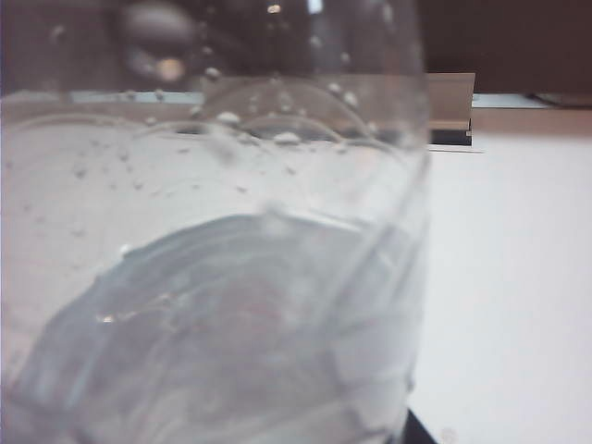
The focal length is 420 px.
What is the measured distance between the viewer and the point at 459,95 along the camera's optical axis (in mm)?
520

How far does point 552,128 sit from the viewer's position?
0.484 m

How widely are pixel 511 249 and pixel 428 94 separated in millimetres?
295

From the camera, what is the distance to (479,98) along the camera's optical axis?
0.602 m

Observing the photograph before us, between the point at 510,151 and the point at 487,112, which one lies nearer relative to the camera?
the point at 510,151

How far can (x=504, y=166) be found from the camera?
408 millimetres

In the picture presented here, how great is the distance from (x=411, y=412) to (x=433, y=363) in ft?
0.103

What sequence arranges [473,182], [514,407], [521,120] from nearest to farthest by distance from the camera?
[514,407] < [473,182] < [521,120]

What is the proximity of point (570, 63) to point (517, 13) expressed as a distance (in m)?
0.088

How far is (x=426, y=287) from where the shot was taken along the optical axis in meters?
0.264

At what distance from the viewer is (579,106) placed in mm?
539

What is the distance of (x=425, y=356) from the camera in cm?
21.7

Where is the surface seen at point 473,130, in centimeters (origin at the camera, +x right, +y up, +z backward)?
(20.3, 10.6, -49.8)

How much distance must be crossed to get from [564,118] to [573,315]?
36.6cm

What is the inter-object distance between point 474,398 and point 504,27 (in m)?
0.454

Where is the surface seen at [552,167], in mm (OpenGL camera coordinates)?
(236, 50, -398)

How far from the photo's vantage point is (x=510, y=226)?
0.317 metres

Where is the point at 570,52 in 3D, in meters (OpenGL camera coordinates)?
(0.312, 0.195, -0.488)

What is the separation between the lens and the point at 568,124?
0.492 m

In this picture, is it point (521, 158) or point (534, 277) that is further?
point (521, 158)

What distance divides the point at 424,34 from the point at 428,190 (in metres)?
0.246

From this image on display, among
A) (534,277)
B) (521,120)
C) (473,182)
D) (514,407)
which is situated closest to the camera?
(514,407)

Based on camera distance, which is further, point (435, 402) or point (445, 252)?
point (445, 252)
